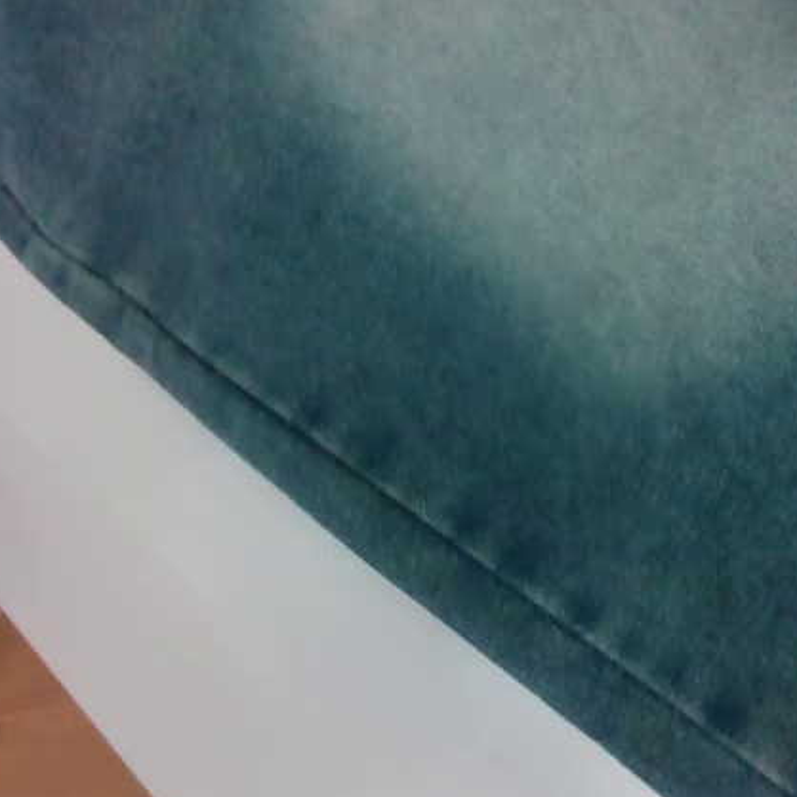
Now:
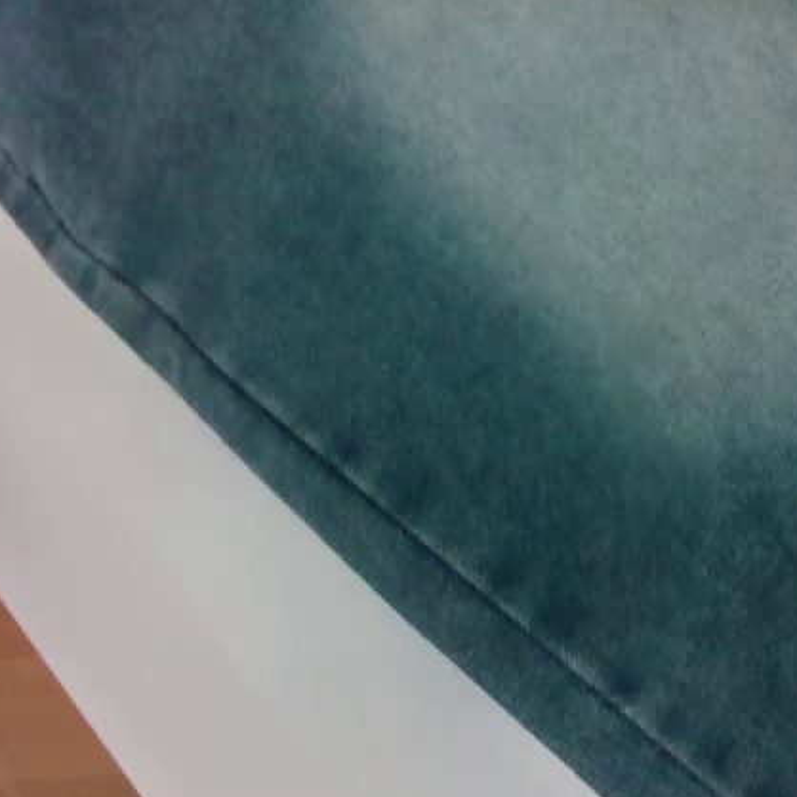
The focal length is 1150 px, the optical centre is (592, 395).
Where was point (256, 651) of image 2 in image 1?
[236, 619]
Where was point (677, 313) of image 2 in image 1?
[619, 258]
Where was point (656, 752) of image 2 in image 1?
[618, 673]
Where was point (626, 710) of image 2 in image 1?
[588, 636]
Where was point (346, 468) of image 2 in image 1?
[313, 432]
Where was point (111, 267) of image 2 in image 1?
[83, 263]
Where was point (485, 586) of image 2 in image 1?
[450, 532]
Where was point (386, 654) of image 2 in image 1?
[360, 610]
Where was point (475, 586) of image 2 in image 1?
[441, 533]
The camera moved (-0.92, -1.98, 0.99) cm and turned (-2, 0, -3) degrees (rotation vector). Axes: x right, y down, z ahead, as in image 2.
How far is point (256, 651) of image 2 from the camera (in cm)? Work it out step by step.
In image 1: (236, 619)
Lens distortion: small
Without the rotation = (236, 619) rotated by (2, 0, 3) degrees = (228, 559)
Parallax in y = 559 − 651 = -92 px
Pixels from centre = 559 − 395 = 164 px
Depth = (focal length × move down − pixels from centre × move ahead) ÷ parallax = (1150 × (-1.98) − 164 × 0.99) ÷ (-92) = (-2277 − 162.36) ÷ (-92) = -2439.36 ÷ (-92) = 26.5 cm
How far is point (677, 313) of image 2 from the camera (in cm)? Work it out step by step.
In image 1: (619, 258)
Lens distortion: small
Without the rotation = (619, 258) rotated by (2, 0, 3) degrees = (627, 219)
Parallax in y = 219 − 313 = -94 px
Pixels from centre = 219 − 395 = -176 px
Depth = (focal length × move down − pixels from centre × move ahead) ÷ parallax = (1150 × (-1.98) − (-176) × 0.99) ÷ (-94) = (-2277 − (-174.24)) ÷ (-94) = -2102.76 ÷ (-94) = 22.4 cm
